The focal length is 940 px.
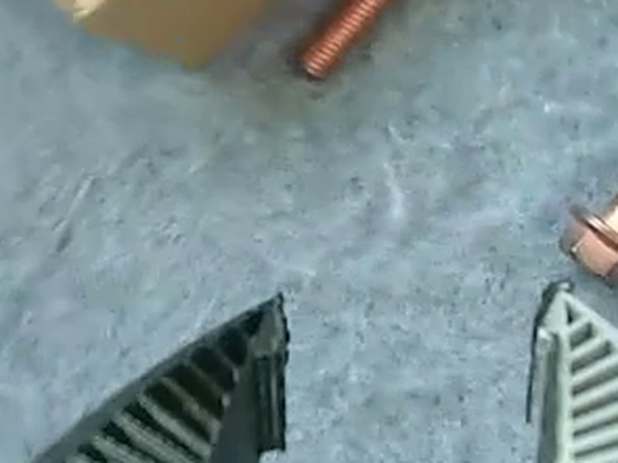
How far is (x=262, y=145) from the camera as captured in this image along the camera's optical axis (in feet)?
0.740

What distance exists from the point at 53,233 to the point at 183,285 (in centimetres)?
4.0

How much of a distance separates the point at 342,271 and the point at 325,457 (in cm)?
4.2

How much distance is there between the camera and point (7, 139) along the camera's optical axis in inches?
9.89

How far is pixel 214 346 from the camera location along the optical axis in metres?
0.118

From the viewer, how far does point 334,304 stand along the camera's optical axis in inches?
8.60

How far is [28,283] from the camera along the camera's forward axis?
0.813 feet

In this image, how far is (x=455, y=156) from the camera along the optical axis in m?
0.209

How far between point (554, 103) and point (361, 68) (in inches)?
1.77

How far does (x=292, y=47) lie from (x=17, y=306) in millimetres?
98

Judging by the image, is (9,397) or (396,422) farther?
(9,397)

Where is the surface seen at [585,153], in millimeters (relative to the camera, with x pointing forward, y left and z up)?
(199, -59, 17)

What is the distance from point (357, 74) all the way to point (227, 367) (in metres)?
0.117

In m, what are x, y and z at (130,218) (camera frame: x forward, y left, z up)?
(0.238, 0.044, 0.003)

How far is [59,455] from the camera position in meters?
0.098

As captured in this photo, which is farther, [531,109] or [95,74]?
[95,74]

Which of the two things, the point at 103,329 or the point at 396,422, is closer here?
the point at 396,422

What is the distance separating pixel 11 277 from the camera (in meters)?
0.250

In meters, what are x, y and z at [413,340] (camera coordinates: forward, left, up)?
(0.212, -0.023, -0.024)

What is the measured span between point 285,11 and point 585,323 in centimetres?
13.2

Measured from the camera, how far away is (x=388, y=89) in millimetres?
215
